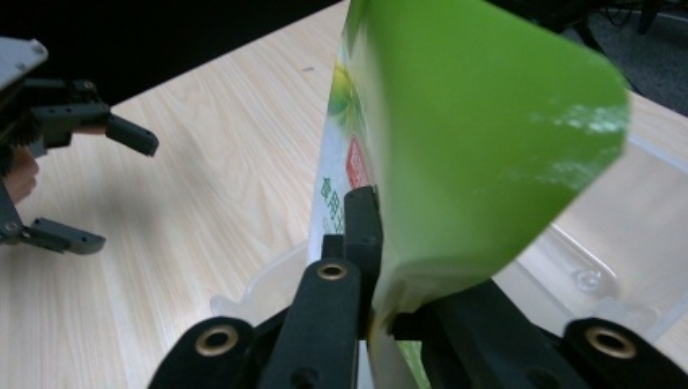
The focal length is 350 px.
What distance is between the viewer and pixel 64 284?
294mm

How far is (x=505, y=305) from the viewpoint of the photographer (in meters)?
0.065

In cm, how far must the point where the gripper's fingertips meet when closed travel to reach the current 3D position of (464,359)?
5.9

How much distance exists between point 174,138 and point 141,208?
9.1cm

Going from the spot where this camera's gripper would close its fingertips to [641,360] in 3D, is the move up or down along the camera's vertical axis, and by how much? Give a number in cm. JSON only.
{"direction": "down", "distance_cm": 1.7}

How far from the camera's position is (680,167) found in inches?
6.87

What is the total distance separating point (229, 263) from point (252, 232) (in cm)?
3.1

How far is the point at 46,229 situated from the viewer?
21.7cm

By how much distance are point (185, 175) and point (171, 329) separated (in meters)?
0.151

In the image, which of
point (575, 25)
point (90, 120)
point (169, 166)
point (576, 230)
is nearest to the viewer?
point (576, 230)

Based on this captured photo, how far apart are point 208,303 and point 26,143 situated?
169 mm

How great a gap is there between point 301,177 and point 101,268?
0.187m

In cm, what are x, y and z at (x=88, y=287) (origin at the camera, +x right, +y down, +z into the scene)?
(-21.0, 7.6, 28.9)

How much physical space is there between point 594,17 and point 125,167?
1732 millimetres

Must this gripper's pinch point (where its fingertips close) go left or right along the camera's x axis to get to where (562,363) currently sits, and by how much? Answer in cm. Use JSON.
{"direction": "right", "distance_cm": 2.4}

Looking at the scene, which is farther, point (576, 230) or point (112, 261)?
point (112, 261)

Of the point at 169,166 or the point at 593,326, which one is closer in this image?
the point at 593,326

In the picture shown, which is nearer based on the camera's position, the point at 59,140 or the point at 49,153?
the point at 59,140

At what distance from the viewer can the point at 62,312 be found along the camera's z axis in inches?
10.98

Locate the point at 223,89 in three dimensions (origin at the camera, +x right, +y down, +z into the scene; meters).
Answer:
(-0.143, -0.127, 0.421)

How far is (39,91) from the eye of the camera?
0.816ft

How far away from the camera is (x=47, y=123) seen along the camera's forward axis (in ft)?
0.815

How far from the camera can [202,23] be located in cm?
57.8

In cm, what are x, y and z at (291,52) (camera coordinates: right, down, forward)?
(-6.5, -18.1, 44.6)

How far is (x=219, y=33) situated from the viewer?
23.64 inches

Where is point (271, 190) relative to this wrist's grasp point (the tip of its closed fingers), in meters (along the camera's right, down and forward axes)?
(-0.073, -0.013, 0.208)

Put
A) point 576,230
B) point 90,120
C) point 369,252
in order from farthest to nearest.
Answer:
point 90,120 > point 576,230 > point 369,252
